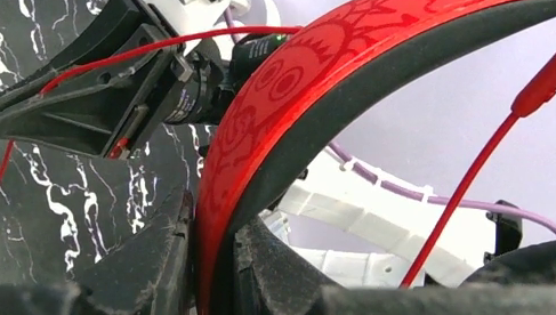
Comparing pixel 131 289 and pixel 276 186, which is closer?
pixel 131 289

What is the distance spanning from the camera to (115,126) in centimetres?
32.6

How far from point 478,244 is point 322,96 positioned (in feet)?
1.256

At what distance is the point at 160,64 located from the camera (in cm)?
30.6

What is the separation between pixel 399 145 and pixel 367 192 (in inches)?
13.96

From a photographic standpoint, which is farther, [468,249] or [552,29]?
[552,29]

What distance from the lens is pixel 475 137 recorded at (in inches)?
28.33

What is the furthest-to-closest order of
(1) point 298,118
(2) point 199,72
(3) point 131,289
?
1. (2) point 199,72
2. (1) point 298,118
3. (3) point 131,289

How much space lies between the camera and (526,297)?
0.119ft

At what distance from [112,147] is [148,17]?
0.093 m

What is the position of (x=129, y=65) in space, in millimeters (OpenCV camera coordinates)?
(-94, -58, 301)

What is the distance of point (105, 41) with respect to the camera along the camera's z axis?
1.002 feet

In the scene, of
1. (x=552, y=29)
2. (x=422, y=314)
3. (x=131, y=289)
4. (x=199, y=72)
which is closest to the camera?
(x=422, y=314)

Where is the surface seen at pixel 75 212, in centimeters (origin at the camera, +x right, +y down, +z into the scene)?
(-23.7, 6.5, 55.8)

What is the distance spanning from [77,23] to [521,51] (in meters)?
0.567

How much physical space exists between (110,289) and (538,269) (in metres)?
0.174

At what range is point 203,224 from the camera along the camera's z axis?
0.366 ft

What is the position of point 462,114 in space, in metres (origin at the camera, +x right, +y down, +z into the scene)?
(0.254, -0.060, 0.718)

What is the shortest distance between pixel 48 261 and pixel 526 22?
53.5cm

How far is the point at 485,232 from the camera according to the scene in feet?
1.464

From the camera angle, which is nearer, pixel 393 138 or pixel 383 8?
pixel 383 8

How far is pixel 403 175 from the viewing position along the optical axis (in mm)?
783

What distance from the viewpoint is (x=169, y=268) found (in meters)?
0.085
